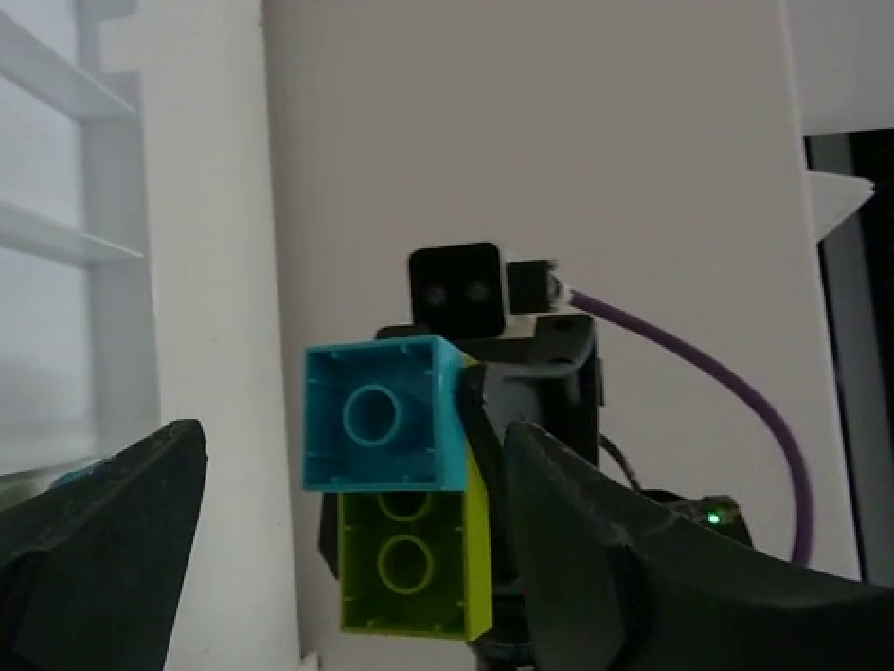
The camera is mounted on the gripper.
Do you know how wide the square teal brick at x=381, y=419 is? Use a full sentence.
The square teal brick at x=381, y=419 is roughly 0.034 m across.
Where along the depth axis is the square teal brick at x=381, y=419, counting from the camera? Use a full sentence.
The square teal brick at x=381, y=419 sits 0.167 m from the camera.
